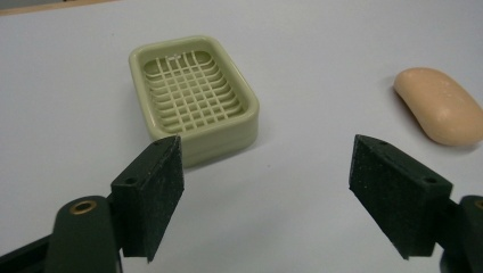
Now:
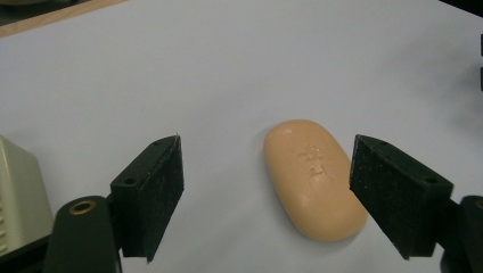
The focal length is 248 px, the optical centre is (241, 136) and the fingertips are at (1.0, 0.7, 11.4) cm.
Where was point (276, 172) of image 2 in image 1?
[413, 94]
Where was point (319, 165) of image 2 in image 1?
[449, 92]
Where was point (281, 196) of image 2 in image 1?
[416, 112]
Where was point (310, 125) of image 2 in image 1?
[436, 71]
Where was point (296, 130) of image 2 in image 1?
[426, 71]
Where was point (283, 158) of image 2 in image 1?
[419, 85]
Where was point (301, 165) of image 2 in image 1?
[435, 90]
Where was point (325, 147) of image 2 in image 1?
[452, 83]
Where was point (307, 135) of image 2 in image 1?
[436, 75]
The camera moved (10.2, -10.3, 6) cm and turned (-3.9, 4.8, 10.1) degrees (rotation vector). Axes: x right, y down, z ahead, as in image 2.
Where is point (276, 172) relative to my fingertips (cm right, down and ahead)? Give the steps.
Match in image 1: (413, 94)
Lens distortion: small
Corrected for the turn = (413, 94) rotated by (3.9, -4.8, -10.1) degrees = (376, 52)
Parallax in y = 52 − 172 = -120 px
Pixels from centre = 52 − 136 = -84 px
Depth = (focal length × move down − pixels from centre × move ahead) / parallax = (248 × (-10.3) − (-84) × 6) / (-120) = (-2554.4 − (-504)) / (-120) = -2050.4 / (-120) = 17.1 cm
Right of the camera = (x − centre x) × depth / focal length = (276 − 241) × 17.1 / 248 = 2.4 cm
Down from the camera = (y − centre y) × depth / focal length = (172 − 136) × 17.1 / 248 = 2.5 cm
Offset = (right, down, depth) − fingertips = (2.4, 2.5, 17.1) − (1.0, 0.7, 11.4) = (1.4, 1.8, 5.7) cm
Between the fingers? no
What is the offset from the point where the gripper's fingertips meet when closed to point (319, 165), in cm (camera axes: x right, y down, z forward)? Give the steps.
Match in image 1: (449, 92)
Lens distortion: small
Corrected for the turn = (449, 92) rotated by (3.9, -4.8, -10.1) degrees = (408, 45)
Parallax in y = 45 − 165 = -120 px
Pixels from centre = 45 − 136 = -91 px
Depth = (focal length × move down − pixels from centre × move ahead) / parallax = (248 × (-10.3) − (-91) × 6) / (-120) = (-2554.4 − (-546)) / (-120) = -2008.4 / (-120) = 16.7 cm
Right of the camera = (x − centre x) × depth / focal length = (319 − 241) × 16.7 / 248 = 5.3 cm
Down from the camera = (y − centre y) × depth / focal length = (165 − 136) × 16.7 / 248 = 2.0 cm
Offset = (right, down, depth) − fingertips = (5.3, 2.0, 16.7) − (1.0, 0.7, 11.4) = (4.3, 1.3, 5.3) cm
Between the fingers? no
